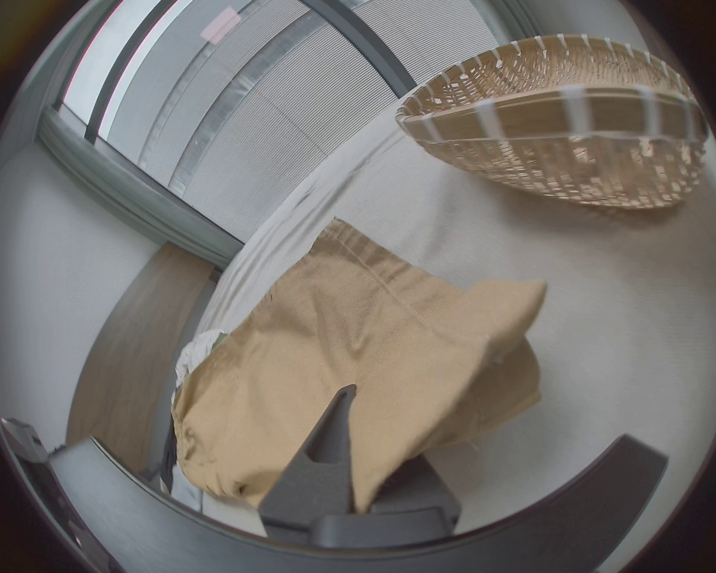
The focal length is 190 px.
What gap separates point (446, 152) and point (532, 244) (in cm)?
7.1

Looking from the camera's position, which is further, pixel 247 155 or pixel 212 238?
pixel 212 238

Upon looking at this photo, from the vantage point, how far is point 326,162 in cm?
74.0

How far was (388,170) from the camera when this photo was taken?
258 mm

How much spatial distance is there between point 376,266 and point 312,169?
1.11 metres

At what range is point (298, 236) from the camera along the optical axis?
36.2cm

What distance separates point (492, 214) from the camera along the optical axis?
10.8 centimetres

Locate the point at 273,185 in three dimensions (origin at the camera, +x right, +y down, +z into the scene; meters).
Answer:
(-0.500, -0.607, 1.024)

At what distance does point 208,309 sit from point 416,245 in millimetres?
1141

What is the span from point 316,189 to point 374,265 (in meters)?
0.47

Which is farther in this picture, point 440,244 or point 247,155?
point 247,155

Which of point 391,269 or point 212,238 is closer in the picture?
point 391,269

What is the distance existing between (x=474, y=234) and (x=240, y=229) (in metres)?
1.39

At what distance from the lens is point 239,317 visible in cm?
39.6

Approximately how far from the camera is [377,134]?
1.443ft

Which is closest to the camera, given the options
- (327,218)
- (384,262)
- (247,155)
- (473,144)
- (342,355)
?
(473,144)

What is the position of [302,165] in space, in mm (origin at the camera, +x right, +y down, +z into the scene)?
(-314, -703, 982)

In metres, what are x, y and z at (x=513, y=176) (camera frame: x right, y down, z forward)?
(0.077, -0.054, 0.070)

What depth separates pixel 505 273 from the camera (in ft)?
0.29

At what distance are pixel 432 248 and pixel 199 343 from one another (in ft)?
1.87

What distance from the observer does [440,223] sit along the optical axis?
0.14m

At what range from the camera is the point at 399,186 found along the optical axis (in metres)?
0.21

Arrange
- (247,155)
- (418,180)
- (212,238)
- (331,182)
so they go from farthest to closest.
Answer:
(212,238) > (247,155) > (331,182) > (418,180)
